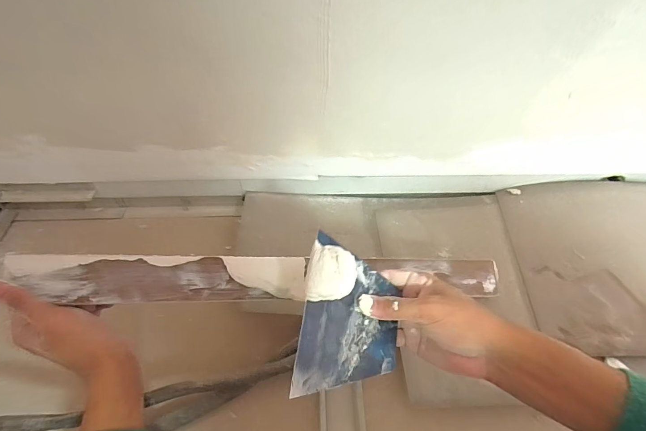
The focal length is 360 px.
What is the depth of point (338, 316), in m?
0.324
